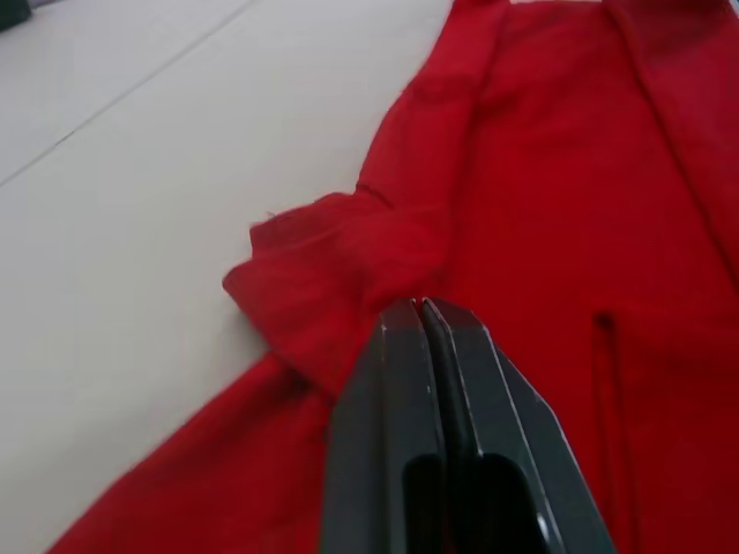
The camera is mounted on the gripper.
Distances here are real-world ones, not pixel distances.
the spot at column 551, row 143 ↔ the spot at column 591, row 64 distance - 5.9cm.
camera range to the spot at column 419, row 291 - 11.2cm.
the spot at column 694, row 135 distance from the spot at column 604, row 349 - 11.1cm.
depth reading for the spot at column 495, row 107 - 18.3cm.
